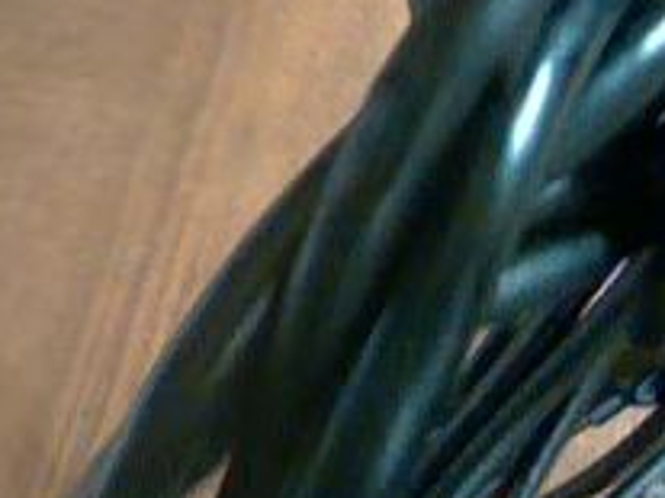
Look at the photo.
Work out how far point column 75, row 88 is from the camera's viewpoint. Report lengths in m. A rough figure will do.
0.46 m.

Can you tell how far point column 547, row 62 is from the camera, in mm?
73 mm.

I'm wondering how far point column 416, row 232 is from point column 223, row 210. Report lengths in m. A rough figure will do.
0.36 m.

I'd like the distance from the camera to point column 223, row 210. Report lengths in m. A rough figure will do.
0.43 m.

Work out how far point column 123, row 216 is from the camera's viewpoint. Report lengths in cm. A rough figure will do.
43 cm.

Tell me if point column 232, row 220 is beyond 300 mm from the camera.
Yes.

